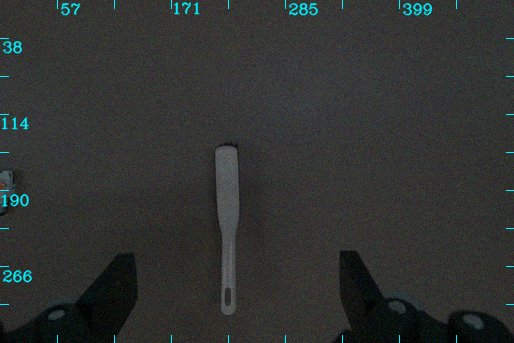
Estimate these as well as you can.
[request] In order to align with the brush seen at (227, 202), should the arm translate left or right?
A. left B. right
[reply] A
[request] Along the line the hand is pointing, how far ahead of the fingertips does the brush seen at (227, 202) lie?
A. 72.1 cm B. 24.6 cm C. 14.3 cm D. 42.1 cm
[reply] D
